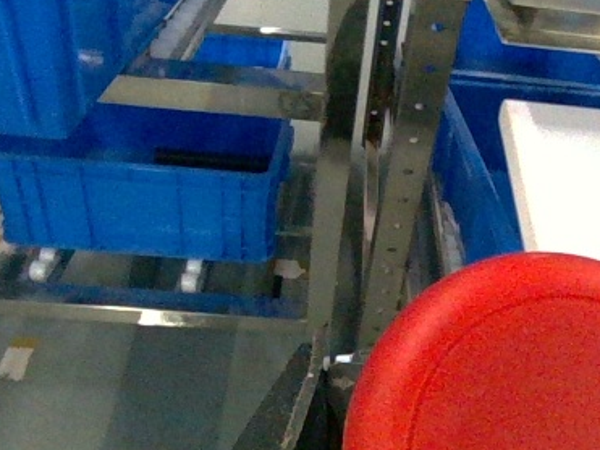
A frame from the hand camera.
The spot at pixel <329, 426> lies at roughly eight centimetres from the camera.
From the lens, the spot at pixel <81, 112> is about fifty-seven centimetres away.
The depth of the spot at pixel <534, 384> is six centimetres.
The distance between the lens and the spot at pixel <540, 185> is fifty-one centimetres.
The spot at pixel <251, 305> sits one hundred centimetres from the camera.
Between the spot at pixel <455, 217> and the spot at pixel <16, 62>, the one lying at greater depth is the spot at pixel <455, 217>.
